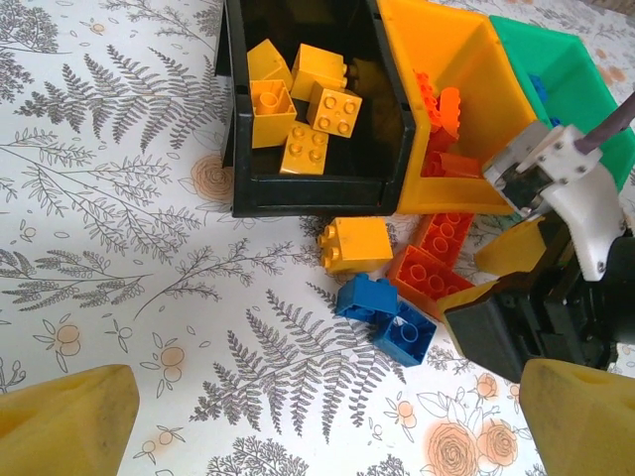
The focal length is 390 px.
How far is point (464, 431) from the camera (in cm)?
26.8
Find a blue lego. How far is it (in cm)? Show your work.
Location: (364, 299)
Opposite edges: (339, 291), (397, 306)
Size in the image = sqrt((397 - 339)**2 + (306 - 291)**2) = 60 px
Real size ~ 4.1 cm
Distance = focal length * real size / size in the image = 390 * 4.1 / 60 = 26.6 cm
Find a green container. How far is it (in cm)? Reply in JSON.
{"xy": [557, 57], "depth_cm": 40.2}
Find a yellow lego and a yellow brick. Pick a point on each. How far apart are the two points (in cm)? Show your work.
Yellow lego: at (355, 242), depth ~ 26.4 cm
Yellow brick: at (333, 108), depth ~ 29.4 cm
Gap across the image ~ 10.3 cm
Depth gap = 29.4 - 26.4 = 3.0 cm
Distance = sqrt(gap across the image**2 + depth gap**2) = sqrt(10.3**2 + 3.0**2) = 10.7 cm
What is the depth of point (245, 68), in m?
0.232
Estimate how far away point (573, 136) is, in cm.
16.6
